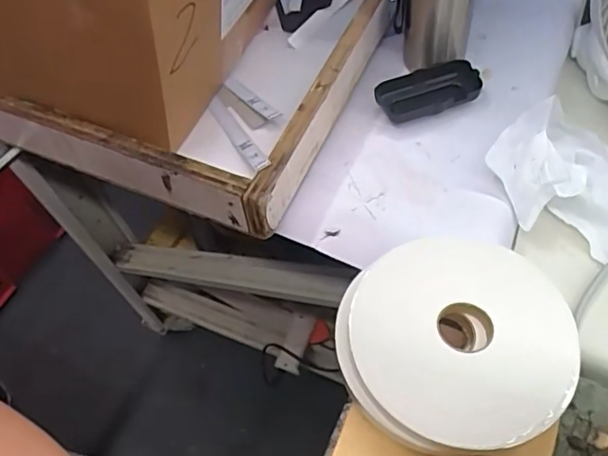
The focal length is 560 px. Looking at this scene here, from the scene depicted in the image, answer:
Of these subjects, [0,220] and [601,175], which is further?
[0,220]

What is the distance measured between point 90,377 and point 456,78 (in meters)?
1.092

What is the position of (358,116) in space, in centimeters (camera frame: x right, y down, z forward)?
(5.8, -11.8, 58.9)

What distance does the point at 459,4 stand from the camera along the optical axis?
0.557 metres

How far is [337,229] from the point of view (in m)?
0.518

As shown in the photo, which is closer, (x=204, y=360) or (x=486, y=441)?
(x=486, y=441)

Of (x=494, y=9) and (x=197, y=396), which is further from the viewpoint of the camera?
(x=197, y=396)

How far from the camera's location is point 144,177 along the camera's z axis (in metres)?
0.508

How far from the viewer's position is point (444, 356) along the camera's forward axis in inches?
15.41

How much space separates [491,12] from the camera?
2.106 feet

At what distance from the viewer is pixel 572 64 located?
0.688 meters

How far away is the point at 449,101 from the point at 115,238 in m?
0.669

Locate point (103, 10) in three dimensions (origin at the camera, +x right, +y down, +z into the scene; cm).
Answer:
(-14.3, -15.6, 41.5)

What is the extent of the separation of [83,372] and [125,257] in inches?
18.34

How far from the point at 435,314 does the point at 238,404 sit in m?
0.837

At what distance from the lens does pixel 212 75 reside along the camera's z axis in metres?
0.555

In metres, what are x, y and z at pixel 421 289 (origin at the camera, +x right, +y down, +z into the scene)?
(0.089, 0.047, 0.418)

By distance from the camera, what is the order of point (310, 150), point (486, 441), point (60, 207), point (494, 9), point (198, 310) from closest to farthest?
point (486, 441), point (310, 150), point (494, 9), point (60, 207), point (198, 310)

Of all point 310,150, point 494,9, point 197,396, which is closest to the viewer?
point 310,150

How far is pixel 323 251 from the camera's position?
1.663 ft

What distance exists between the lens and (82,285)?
1344mm

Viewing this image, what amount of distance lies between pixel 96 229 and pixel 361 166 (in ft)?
1.993

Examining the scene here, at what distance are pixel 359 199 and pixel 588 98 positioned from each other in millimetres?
350
